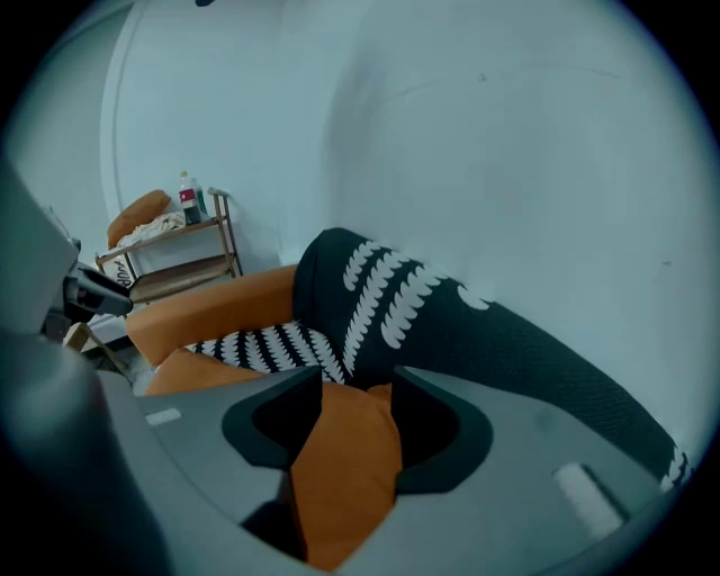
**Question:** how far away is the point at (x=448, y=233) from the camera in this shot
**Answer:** About 0.215 m

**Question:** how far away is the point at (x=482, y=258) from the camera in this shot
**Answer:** About 0.184 m

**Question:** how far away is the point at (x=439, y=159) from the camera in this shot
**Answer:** About 0.188 m

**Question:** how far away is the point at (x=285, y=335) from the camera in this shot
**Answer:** About 0.457 m

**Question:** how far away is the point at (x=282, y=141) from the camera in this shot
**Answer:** About 0.684 m

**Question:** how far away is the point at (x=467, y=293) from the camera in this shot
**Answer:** About 0.186 m

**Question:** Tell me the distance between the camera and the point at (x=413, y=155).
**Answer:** About 0.216 m

